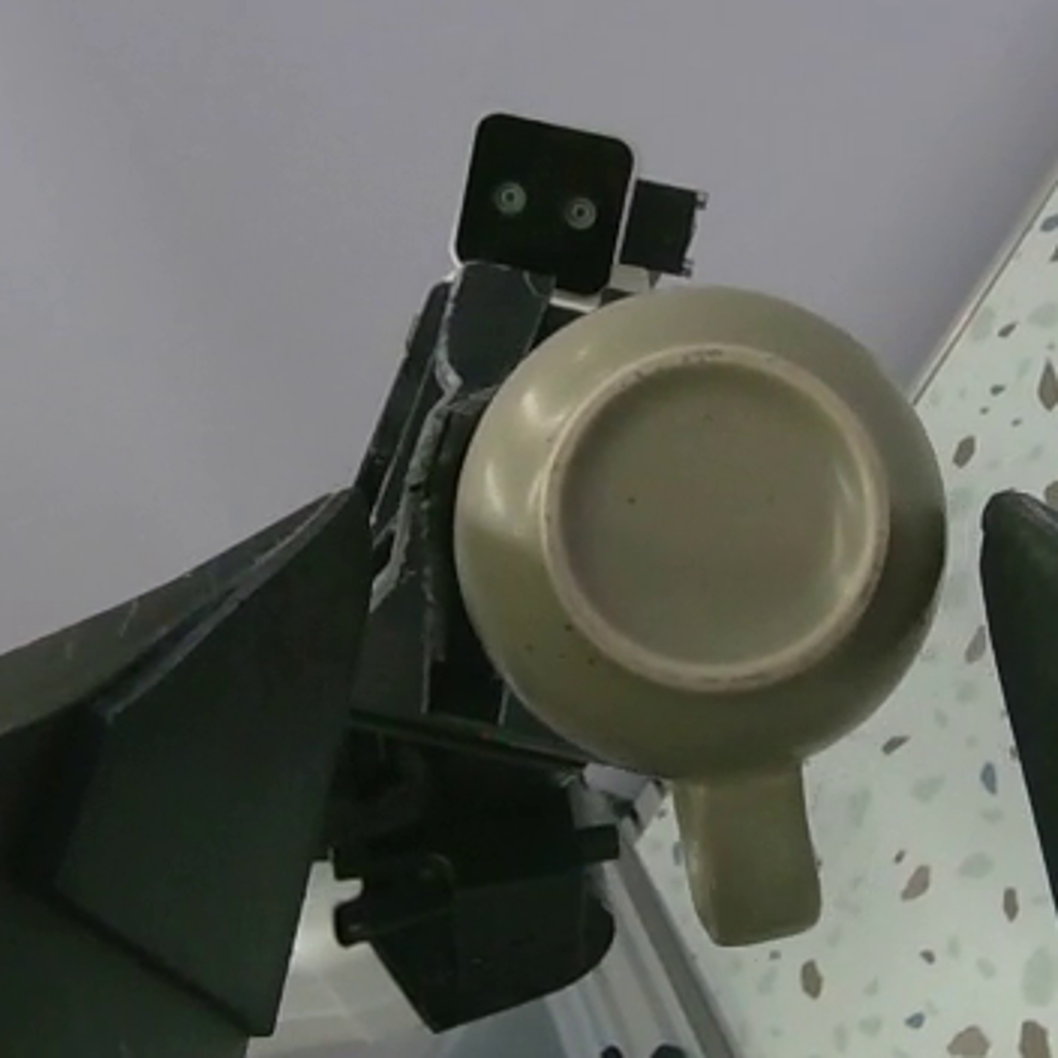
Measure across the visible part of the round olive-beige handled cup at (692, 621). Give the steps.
Real size ≈ 5.5 cm
Edge pixels: (557, 730), (923, 437)
Size in pixels = √((923 − 557)² + (730 − 437)²) = 469 px
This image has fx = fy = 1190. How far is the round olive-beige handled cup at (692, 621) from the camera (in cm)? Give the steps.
Depth = focal length × real size / size in pixels = 1190 × 5.5 / 469 = 14.0 cm
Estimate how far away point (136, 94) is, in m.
0.56
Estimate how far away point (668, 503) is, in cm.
13.3
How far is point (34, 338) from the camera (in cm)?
57.9
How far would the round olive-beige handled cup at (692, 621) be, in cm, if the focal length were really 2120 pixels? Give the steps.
Depth = focal length × real size / size in pixels = 2120 × 5.5 / 469 = 24.9 cm
